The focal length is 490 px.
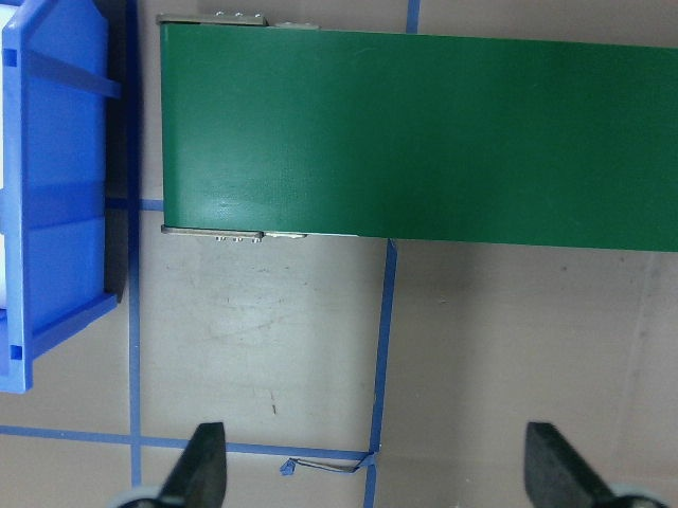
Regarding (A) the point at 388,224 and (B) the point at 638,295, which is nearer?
(A) the point at 388,224

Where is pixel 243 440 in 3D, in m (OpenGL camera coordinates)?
(-0.099, -0.186, -0.493)

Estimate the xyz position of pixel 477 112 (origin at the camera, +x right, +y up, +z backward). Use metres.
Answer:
(0.101, 0.107, -0.366)

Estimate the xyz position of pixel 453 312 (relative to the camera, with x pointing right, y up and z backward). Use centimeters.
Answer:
(10.6, -5.4, -46.5)

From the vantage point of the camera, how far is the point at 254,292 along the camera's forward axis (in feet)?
1.523

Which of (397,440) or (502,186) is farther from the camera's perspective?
(397,440)

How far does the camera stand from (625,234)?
37.9cm

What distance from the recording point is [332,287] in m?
0.462

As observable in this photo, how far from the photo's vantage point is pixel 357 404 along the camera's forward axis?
484 mm

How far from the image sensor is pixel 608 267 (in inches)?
17.92

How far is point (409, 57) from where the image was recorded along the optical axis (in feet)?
1.178

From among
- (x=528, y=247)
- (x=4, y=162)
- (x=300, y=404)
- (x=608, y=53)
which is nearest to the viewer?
(x=4, y=162)

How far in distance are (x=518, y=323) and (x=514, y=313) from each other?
0.011 m

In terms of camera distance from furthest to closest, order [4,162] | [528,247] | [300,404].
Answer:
[300,404]
[528,247]
[4,162]

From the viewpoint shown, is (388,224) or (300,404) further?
(300,404)

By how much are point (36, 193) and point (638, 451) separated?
1.904 feet

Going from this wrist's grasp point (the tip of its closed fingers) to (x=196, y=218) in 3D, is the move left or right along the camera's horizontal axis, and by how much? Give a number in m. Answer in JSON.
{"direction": "left", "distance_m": 0.125}

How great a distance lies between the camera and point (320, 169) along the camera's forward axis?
1.229ft

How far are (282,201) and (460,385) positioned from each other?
0.833ft

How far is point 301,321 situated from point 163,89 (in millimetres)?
233

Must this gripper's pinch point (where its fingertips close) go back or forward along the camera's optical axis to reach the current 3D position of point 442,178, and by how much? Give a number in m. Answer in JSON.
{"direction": "forward", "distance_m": 0.214}

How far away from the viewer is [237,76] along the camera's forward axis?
1.189 ft

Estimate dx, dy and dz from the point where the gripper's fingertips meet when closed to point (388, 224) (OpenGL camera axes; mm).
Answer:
(24, 82, -220)

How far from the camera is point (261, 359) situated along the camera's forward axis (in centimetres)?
47.7

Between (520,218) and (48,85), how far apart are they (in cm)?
35.2

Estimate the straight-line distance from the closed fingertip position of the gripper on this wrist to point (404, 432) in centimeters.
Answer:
35.3

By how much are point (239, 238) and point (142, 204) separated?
122 millimetres
